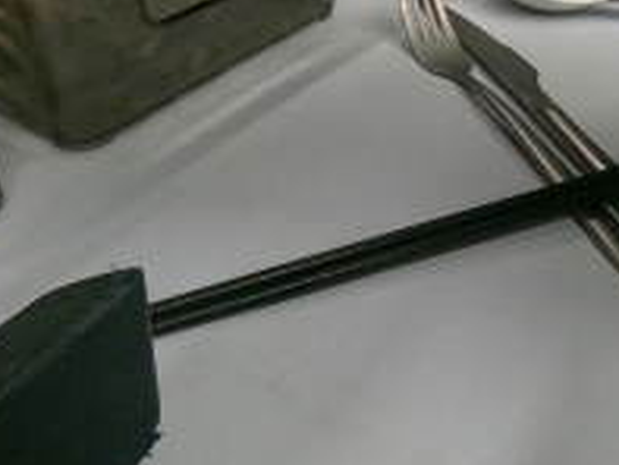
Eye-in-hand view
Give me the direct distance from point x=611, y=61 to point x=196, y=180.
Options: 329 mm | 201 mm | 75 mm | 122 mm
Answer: 201 mm
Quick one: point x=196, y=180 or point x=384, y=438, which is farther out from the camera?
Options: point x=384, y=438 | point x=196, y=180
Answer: point x=196, y=180
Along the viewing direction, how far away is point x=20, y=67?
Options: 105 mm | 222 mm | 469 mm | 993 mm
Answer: 222 mm
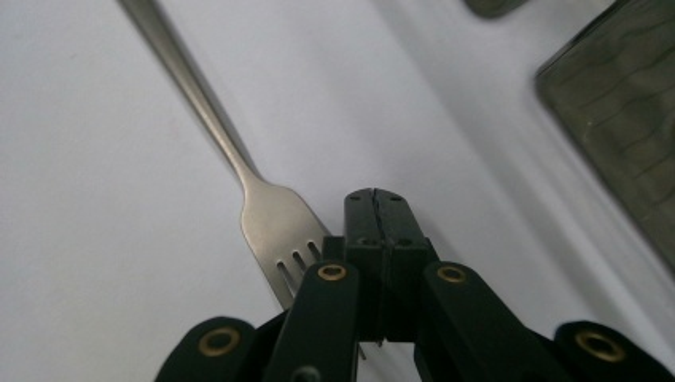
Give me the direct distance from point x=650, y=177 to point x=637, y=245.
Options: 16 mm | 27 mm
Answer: 27 mm
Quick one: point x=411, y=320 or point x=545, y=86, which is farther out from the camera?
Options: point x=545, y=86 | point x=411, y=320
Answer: point x=545, y=86
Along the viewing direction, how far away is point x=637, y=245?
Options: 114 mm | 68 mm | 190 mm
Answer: 114 mm
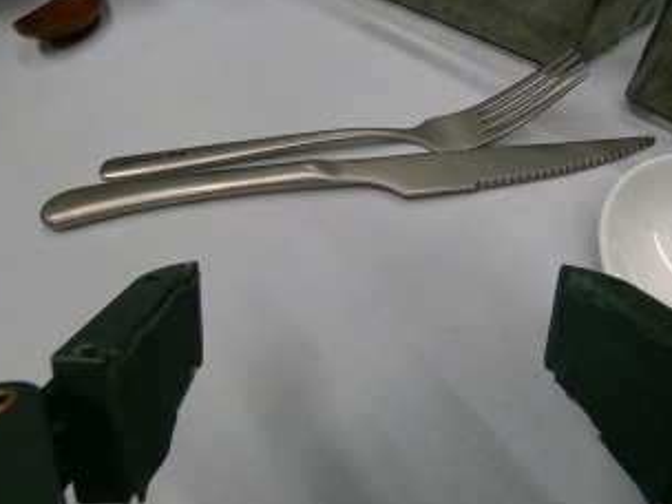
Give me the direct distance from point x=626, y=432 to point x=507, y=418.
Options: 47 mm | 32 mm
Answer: 47 mm
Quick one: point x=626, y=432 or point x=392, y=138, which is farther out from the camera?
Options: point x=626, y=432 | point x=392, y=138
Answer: point x=392, y=138
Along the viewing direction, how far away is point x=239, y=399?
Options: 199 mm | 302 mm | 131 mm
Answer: 131 mm
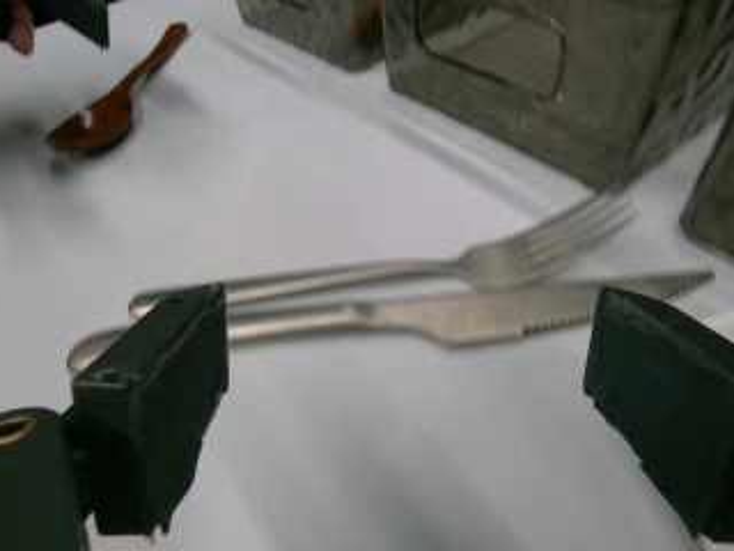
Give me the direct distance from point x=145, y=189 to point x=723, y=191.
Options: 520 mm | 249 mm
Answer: 249 mm
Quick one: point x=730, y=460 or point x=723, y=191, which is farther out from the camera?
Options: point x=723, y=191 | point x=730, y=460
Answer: point x=723, y=191
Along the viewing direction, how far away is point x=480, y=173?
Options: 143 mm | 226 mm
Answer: 226 mm
